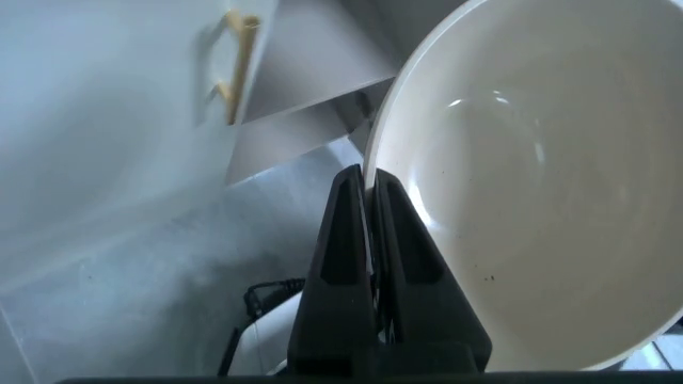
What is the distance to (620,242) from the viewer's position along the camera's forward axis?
159 millimetres

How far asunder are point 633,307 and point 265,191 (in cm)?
79.3

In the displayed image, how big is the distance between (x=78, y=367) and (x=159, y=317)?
0.155m

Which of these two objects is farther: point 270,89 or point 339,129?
point 339,129

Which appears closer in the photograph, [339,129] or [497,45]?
[497,45]

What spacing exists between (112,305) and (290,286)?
0.367 m

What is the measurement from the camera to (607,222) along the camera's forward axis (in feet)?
0.532

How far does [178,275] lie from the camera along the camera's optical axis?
2.465ft

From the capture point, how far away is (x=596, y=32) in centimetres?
13.6

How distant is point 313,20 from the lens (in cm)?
59.4

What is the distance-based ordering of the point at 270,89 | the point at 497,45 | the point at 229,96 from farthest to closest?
the point at 270,89 → the point at 229,96 → the point at 497,45

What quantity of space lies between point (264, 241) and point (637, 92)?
0.789 m

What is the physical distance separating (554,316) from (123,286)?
0.775 metres

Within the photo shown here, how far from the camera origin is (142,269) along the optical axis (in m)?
0.720

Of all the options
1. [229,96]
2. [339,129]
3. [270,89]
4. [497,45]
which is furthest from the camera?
[339,129]

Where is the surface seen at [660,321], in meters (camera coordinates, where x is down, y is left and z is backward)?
(0.050, -0.128, -0.137)

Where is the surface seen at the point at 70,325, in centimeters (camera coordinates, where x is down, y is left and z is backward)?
(24.6, 51.1, -64.9)

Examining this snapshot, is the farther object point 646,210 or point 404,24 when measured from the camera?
point 404,24

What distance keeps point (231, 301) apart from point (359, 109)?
1.777 feet

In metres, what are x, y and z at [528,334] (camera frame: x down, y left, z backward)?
(0.061, -0.084, -0.153)

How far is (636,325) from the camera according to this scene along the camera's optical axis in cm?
14.1

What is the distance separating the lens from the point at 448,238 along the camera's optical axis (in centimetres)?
16.7

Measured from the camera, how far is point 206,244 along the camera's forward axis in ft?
2.584
